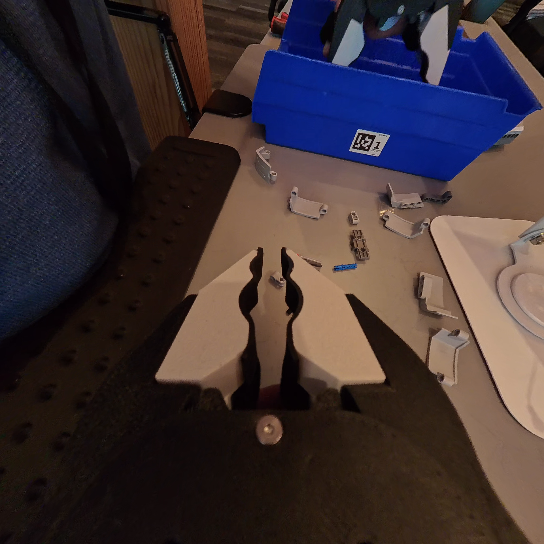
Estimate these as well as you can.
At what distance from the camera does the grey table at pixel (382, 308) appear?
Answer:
0.219 metres
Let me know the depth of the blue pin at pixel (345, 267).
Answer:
0.232 metres
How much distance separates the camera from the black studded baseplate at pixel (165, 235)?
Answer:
0.209 metres
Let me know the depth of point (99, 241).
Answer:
0.181 metres
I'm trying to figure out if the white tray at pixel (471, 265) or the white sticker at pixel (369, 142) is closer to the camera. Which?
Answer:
the white tray
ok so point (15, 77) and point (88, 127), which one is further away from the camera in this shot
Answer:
point (88, 127)
